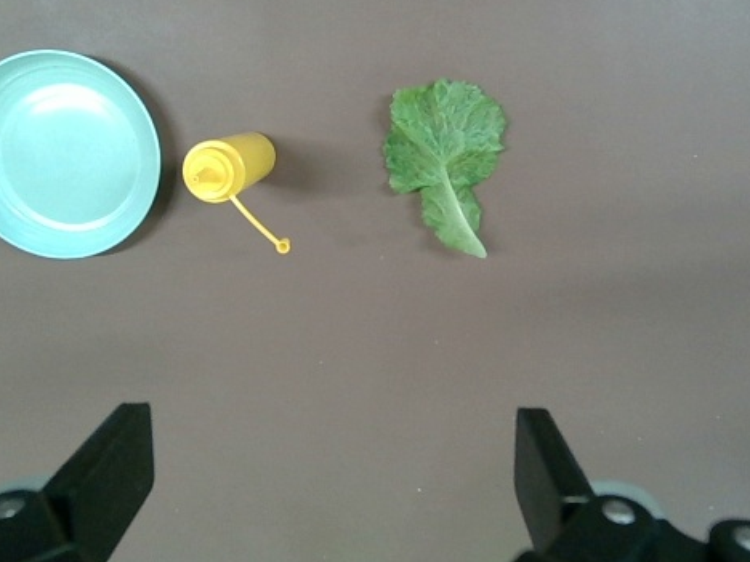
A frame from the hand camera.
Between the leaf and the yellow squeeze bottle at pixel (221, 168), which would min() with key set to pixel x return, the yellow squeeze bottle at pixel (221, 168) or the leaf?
the yellow squeeze bottle
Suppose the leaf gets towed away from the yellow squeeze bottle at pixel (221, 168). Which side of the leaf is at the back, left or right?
left
